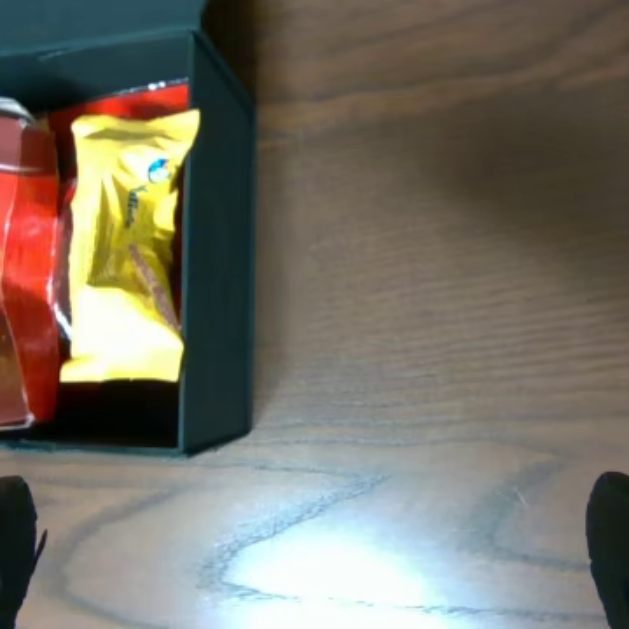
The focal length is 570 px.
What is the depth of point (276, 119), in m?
0.31
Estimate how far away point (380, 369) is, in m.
0.29
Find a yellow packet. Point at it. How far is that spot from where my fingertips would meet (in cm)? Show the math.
Where the fingertips would meet: pixel (301, 520), depth ≈ 9.5 cm
Yellow packet: pixel (130, 151), depth ≈ 22.8 cm
Forward = object depth − fingertip depth = 22.8 − 9.5 = 13.3 cm
Right of the fingertips ≈ -6.9 cm
Down from the fingertips ≈ -10.0 cm
Total distance = √(forward² + right² + down²) = √(13.3² + (-6.9)² + (-10.0)²) = 18.0 cm
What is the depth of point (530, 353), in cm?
27.1
